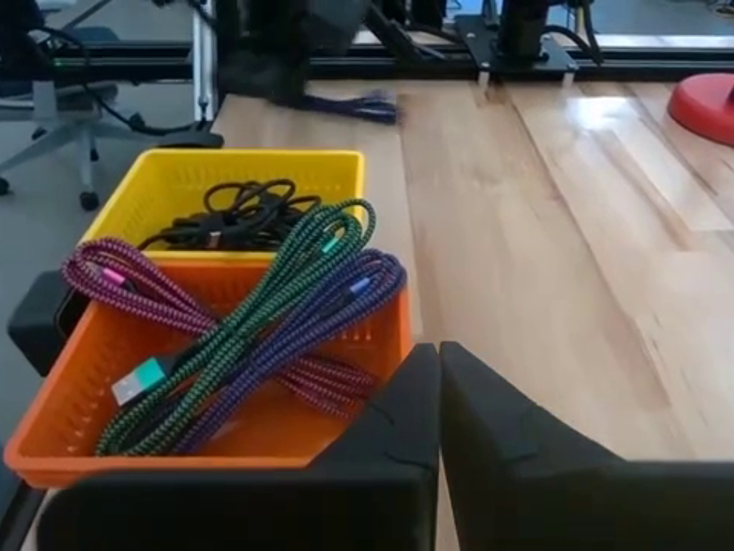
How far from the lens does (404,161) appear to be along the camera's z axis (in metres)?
0.48

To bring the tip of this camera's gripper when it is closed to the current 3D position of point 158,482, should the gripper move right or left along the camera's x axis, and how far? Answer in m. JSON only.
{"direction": "left", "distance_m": 0.031}

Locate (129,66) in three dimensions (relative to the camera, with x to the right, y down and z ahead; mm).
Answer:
(-293, -258, 626)

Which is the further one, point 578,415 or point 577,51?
point 577,51

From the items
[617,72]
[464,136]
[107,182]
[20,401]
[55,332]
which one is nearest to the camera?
[55,332]

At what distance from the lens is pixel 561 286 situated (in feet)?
1.15

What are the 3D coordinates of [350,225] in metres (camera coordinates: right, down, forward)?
(-0.008, -0.026, 0.257)

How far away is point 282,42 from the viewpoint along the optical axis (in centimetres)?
45.9

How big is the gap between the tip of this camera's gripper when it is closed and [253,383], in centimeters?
14.7

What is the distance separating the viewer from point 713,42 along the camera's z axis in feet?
2.27

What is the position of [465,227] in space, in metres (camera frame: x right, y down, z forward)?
(0.081, -0.039, 0.402)

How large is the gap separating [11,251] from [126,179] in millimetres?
1737

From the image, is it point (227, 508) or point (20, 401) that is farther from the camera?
point (20, 401)

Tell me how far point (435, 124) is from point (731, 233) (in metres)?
0.30

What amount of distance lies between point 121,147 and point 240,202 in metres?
2.27

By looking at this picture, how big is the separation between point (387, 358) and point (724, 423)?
19.7cm

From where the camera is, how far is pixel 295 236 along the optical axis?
0.26m

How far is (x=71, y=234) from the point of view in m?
1.78

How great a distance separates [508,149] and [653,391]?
0.29m

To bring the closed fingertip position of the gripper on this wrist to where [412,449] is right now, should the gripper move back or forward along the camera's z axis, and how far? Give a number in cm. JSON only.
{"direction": "back", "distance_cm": 4.7}

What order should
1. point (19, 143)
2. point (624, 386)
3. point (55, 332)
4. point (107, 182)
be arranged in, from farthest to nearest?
point (19, 143) > point (107, 182) > point (624, 386) > point (55, 332)

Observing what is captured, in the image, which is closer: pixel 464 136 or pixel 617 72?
pixel 464 136

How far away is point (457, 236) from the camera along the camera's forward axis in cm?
39.4

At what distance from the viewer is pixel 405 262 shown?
1.219 feet

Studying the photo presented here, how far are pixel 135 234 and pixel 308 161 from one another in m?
0.12

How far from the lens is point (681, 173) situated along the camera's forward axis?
461 mm

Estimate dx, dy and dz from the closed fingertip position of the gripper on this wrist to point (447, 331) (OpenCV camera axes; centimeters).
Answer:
(3.7, 1.7, 21.3)
